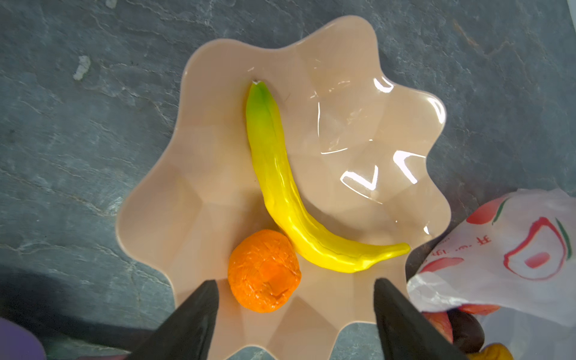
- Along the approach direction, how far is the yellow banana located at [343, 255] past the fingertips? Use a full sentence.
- Along the tool axis, the yellow banana located at [343, 255] sits beyond the tool tip by 3 inches.
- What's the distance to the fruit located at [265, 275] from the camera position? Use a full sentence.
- From the lens, the fruit located at [265, 275] is about 6 inches away.
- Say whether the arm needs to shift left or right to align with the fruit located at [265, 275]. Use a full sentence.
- To reach the fruit located at [265, 275], the hand has to go left.
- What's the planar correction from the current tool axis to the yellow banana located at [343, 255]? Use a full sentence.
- The sideways and vertical offset from the gripper's axis to the yellow banana located at [343, 255] is 2 inches to the right and 2 inches down.
